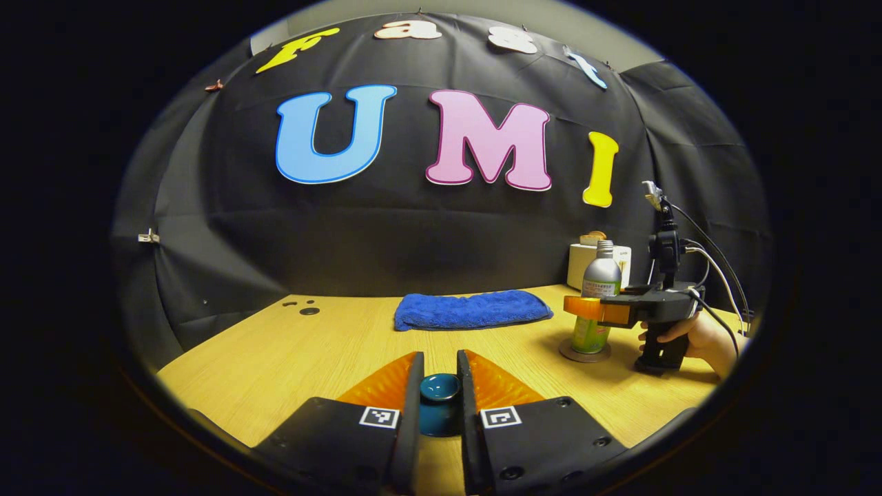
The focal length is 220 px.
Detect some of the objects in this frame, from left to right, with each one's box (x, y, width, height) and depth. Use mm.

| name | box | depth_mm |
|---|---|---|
| blue letter U | [276, 85, 121, 99] | 426 |
| blue towel | [394, 290, 159, 41] | 476 |
| pink letter M | [426, 90, 125, 101] | 505 |
| round coaster | [559, 338, 52, 25] | 302 |
| white box | [567, 243, 64, 48] | 640 |
| yellow letter I | [582, 132, 37, 76] | 630 |

